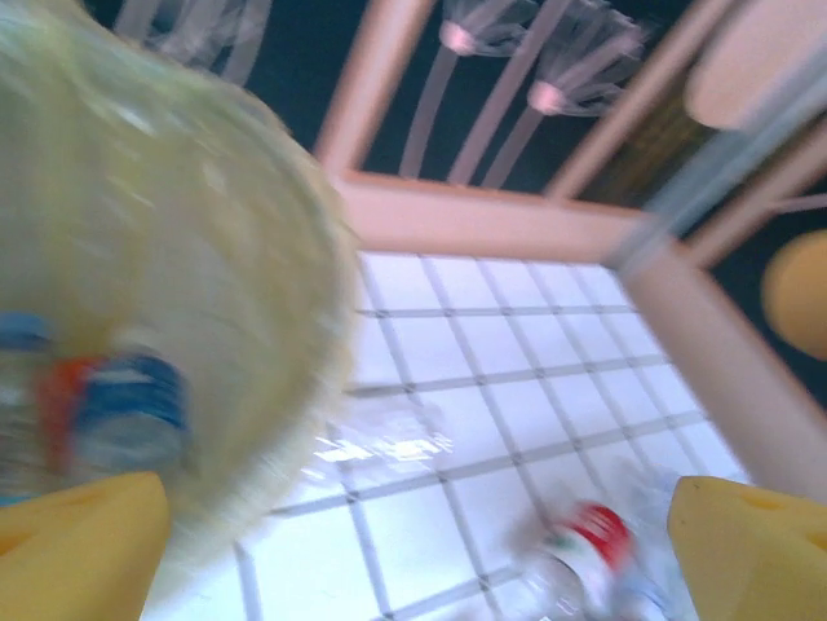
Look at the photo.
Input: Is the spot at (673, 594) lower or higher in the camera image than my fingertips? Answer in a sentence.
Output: In the camera image, the spot at (673, 594) appears lower than the fingertips.
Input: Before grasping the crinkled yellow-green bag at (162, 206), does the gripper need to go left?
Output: Yes
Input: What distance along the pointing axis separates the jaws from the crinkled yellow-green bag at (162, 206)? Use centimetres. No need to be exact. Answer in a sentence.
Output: Along the gripper's pointing direction, the crinkled yellow-green bag at (162, 206) lies ahead of the fingertips by 20 cm.
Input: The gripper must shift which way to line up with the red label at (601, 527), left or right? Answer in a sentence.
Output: To bring the tool in line with the red label at (601, 527), nudge it right.
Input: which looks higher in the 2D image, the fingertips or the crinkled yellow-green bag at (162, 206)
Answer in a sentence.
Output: The crinkled yellow-green bag at (162, 206) is higher in the 2D image.
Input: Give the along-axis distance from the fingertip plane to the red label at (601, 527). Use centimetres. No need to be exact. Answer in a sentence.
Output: In the gripper's forward direction, the gap from the tips to the red label at (601, 527) measures 27 cm.
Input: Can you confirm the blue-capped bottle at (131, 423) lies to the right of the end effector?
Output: No
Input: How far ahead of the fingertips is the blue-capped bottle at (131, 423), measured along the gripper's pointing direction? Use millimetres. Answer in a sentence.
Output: The approach depth from the fingertips to the blue-capped bottle at (131, 423) is about 168 mm.
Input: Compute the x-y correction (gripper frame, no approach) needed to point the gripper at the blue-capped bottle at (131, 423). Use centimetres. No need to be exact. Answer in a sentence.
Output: The in-plane displacement from the gripper axis to the blue-capped bottle at (131, 423) amounts to 17 cm left and 12 cm down.
